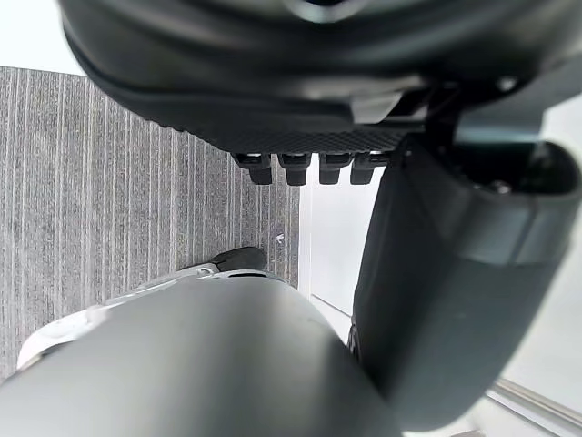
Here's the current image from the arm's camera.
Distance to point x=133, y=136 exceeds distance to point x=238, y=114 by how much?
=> 48.2 centimetres
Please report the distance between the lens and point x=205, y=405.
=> 6.1 centimetres
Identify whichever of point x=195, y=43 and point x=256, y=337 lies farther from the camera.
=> point x=256, y=337
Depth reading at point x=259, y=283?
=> 10.6 centimetres
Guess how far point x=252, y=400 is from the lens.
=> 6.3 centimetres
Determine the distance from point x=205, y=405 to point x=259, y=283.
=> 4.9 centimetres
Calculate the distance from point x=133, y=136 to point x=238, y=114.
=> 60.7 centimetres
